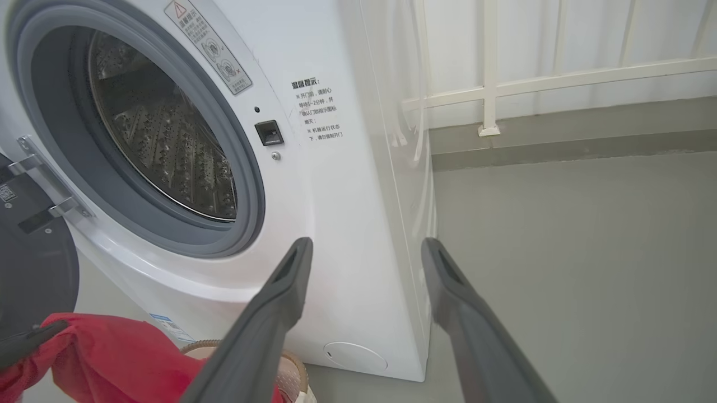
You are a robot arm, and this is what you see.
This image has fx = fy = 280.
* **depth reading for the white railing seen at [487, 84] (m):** 0.840
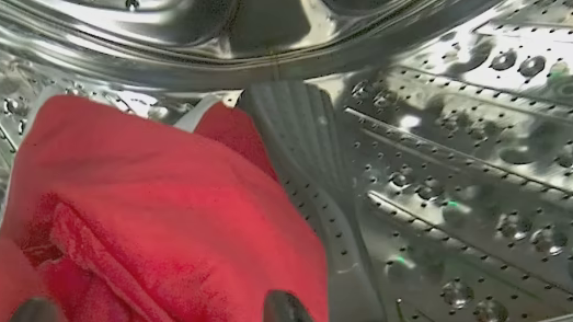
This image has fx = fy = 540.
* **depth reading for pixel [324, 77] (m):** 0.358
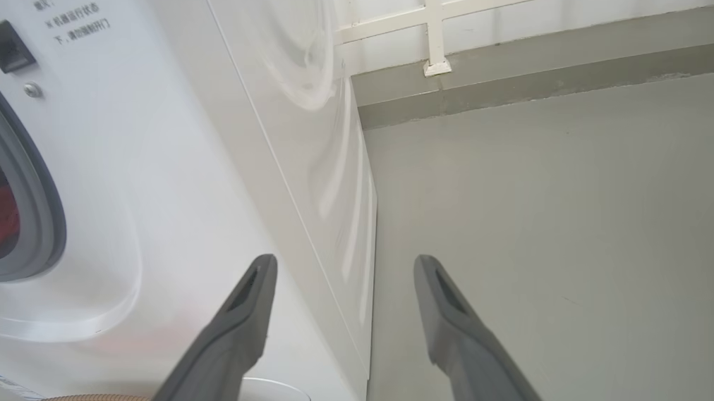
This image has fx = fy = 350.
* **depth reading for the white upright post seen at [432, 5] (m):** 0.804
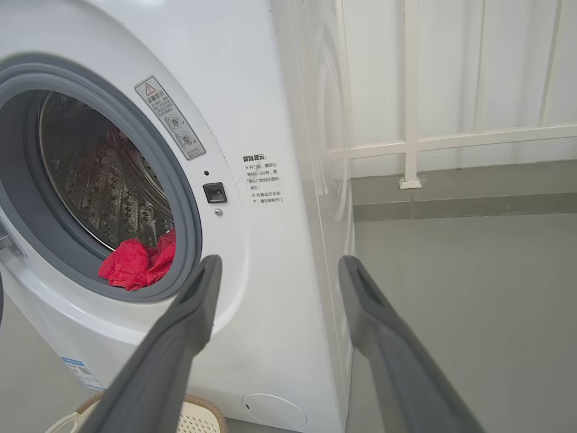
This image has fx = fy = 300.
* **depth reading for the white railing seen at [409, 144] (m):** 0.956
